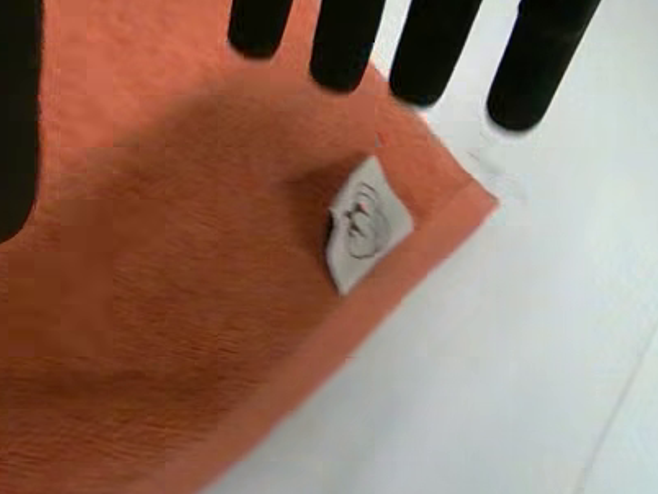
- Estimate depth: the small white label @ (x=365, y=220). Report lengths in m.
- Somewhere near 0.246 m.
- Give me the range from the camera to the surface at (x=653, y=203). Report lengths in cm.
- About 37.0 cm.
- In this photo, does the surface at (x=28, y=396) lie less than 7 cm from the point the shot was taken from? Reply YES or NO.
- NO
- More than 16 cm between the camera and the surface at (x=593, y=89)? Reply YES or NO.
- YES
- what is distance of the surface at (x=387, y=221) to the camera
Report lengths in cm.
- Estimated at 25.2 cm.
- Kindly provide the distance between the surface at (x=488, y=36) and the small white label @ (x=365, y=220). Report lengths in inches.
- ~6.5 in
